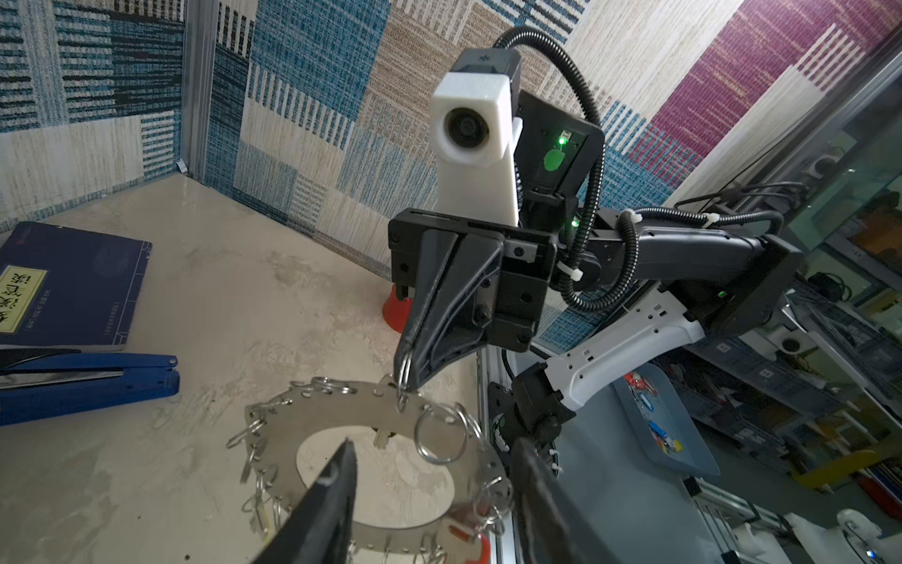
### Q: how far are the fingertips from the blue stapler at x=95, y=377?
~41.8 centimeters

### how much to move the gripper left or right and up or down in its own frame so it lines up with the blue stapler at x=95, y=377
left 34.3 centimeters / down 14.8 centimeters

